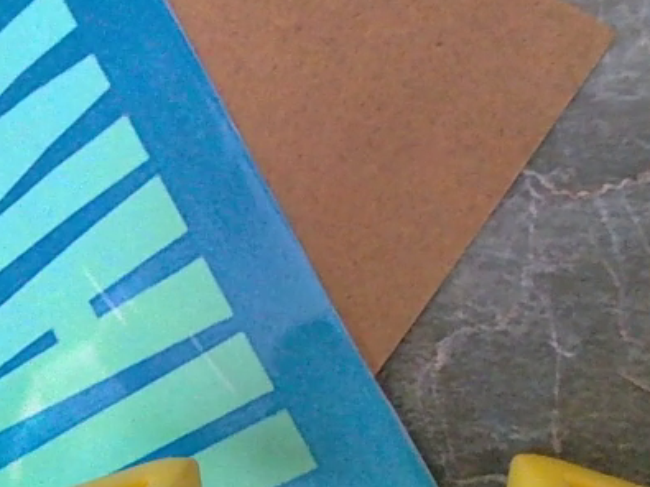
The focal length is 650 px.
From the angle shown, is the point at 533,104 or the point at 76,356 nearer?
the point at 533,104

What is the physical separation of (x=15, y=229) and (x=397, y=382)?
7.5 cm

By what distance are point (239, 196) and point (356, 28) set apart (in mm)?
31

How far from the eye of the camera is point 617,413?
3.36 inches

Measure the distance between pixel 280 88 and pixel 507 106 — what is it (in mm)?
34

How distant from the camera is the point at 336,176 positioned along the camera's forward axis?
3.79 inches

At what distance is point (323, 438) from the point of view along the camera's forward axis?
3.95 inches

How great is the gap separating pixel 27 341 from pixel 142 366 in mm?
26

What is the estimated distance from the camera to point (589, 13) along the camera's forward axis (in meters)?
0.08

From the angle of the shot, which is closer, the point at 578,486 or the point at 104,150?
the point at 578,486

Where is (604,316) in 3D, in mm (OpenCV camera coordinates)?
(38, 10, 85)

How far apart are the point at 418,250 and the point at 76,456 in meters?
0.07

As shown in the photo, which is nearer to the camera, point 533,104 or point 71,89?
point 533,104

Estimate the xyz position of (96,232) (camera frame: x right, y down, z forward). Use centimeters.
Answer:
(-3.9, -0.2, 11.3)

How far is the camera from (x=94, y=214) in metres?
0.11

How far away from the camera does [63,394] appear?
119 mm

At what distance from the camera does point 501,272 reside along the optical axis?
3.53 inches

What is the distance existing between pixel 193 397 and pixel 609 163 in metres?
0.07

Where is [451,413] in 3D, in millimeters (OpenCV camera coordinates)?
(19, 25, 94)

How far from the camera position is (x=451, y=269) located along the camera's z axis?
0.300 ft

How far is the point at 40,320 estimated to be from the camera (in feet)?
0.39
